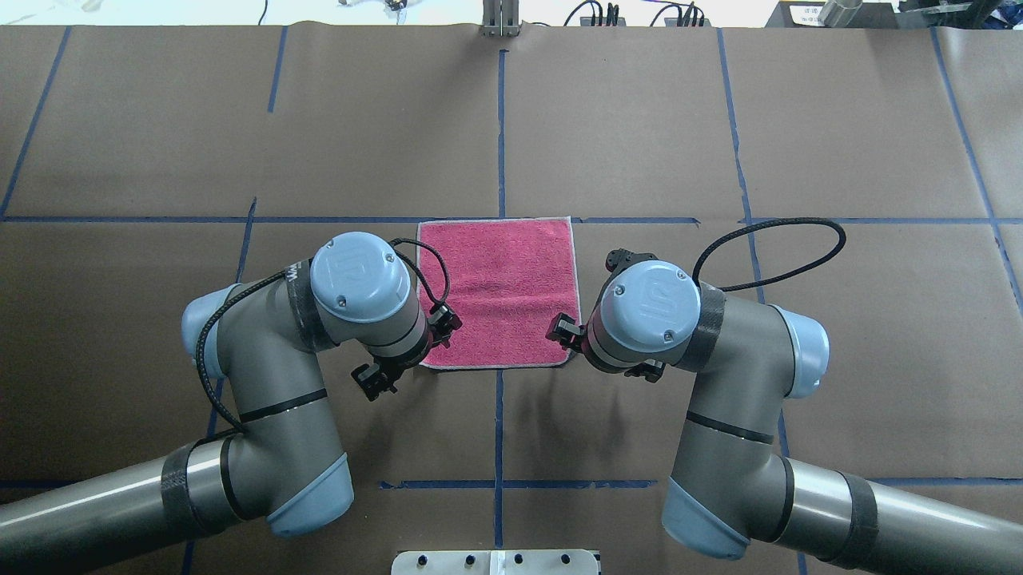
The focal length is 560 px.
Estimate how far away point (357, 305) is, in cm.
46.1
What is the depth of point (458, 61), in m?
1.013
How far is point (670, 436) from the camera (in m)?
0.783
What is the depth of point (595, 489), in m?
0.757
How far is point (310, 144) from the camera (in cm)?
94.2
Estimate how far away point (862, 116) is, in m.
0.977
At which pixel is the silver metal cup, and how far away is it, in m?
(835, 13), 1.073 m
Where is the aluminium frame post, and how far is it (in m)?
(499, 17), 0.989 m
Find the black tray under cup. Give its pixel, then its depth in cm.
(787, 14), 110.2 cm
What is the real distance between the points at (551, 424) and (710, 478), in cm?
33.8
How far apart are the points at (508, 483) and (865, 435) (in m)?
0.507
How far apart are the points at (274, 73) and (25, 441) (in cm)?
67.7
